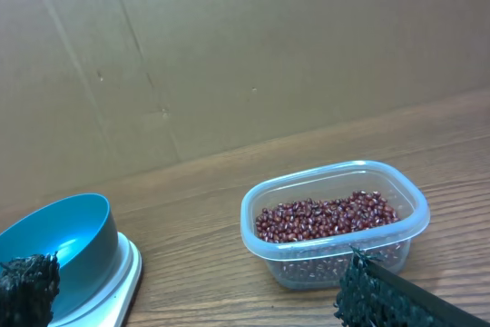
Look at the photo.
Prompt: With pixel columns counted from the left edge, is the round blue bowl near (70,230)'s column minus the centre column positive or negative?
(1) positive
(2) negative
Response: 2

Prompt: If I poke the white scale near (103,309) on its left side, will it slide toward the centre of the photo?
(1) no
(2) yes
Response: 2

